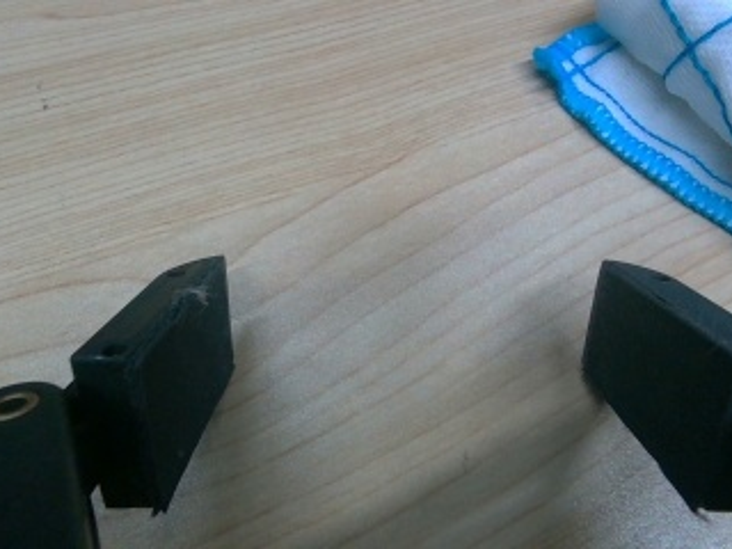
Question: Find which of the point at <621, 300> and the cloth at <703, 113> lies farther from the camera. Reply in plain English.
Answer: The farther one is the cloth at <703, 113>.

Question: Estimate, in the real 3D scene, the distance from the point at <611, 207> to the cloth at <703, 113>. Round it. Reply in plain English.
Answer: I get 3 cm.

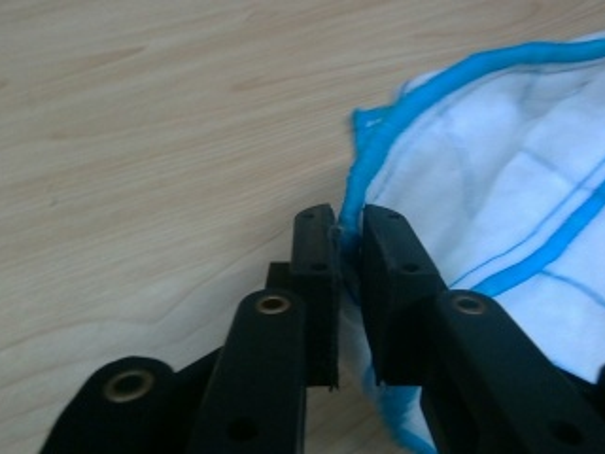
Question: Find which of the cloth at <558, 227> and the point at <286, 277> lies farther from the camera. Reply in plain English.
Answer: The farther one is the cloth at <558, 227>.

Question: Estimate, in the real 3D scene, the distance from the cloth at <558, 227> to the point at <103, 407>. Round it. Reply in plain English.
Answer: I get 15 cm.

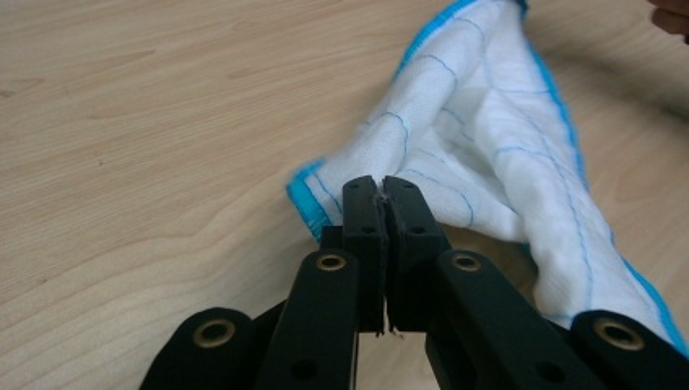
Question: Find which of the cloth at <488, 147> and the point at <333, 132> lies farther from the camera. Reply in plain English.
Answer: The farther one is the point at <333, 132>.

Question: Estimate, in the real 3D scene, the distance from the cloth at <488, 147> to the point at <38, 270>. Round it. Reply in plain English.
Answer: I get 22 cm.

